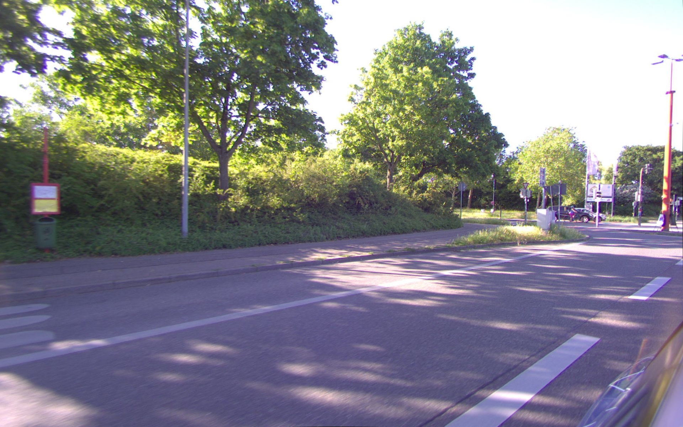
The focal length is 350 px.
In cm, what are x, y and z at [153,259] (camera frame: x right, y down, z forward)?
(-466, 122, 898)

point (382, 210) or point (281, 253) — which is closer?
point (281, 253)

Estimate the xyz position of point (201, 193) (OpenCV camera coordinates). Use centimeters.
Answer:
(-502, -58, 1315)

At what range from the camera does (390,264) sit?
32.0 feet

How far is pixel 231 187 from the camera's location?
14249mm

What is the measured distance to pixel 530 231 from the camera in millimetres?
16379

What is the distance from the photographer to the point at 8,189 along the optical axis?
9127 millimetres

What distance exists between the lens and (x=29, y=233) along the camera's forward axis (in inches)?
358

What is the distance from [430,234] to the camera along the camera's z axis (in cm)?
1668

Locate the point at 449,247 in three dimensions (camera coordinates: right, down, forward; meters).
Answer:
(4.30, 1.38, 13.49)

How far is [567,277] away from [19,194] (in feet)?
47.7

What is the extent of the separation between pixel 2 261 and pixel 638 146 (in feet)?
305

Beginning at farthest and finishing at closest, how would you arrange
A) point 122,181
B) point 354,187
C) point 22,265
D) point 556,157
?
point 556,157 → point 354,187 → point 122,181 → point 22,265

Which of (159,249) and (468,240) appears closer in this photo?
(159,249)

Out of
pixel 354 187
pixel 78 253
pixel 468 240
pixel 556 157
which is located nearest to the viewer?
pixel 78 253

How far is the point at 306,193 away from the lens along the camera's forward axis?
15.2 metres

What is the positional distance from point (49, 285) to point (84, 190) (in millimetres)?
4645

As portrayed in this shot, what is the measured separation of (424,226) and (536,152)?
126 ft

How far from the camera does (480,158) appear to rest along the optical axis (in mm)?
28466

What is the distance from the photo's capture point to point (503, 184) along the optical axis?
78.8m

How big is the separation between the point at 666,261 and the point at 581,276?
482 cm

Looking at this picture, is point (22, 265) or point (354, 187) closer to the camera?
point (22, 265)

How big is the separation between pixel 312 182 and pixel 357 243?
5.05 m
